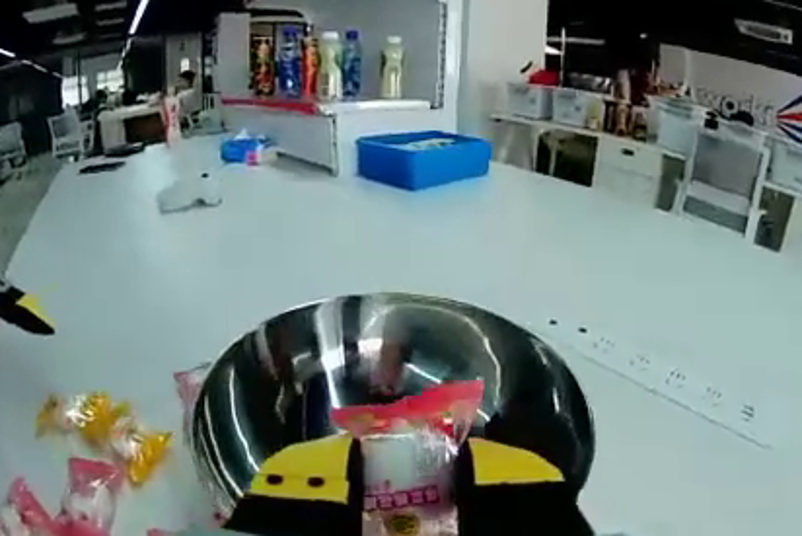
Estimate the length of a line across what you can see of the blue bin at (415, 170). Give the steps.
Actual size ≈ 31.7 cm
Edge pixels: (359, 165), (491, 155)
Size in the image = √((491 - 359)² + (165 - 155)²) = 132 px
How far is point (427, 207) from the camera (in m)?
0.747
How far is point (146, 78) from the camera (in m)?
5.271
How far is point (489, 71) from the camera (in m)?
2.700
